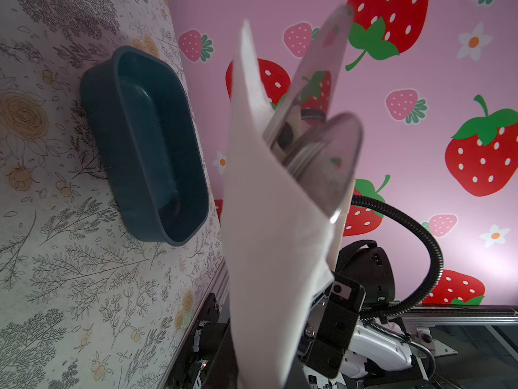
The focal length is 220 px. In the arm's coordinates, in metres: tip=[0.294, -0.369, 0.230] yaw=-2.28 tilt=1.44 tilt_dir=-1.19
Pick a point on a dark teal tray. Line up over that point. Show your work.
Dark teal tray: pixel (146, 144)
Where the gripper would land: left of the image
Gap right in the image ≈ 0.085 m
Gap up in the image ≈ 0.273 m
Image right, in the arm's axes = (cos(yaw), sin(yaw)) = (cos(-2.28), sin(-2.28)) = (-0.651, -0.759)
Image up, in the arm's axes = (-sin(yaw), cos(yaw)) = (0.759, -0.651)
Move = gap right · image right + gap up · image up = 0.085 · (-0.651, -0.759) + 0.273 · (0.759, -0.651) = (0.152, -0.242) m
Target = tip + move = (0.294, -0.369) + (0.152, -0.242) = (0.446, -0.611) m
Distance to move = √(0.152² + (-0.242)²) = 0.286 m
Lined up to begin with (within 0.02 m)? 0.286 ≥ 0.02, so no
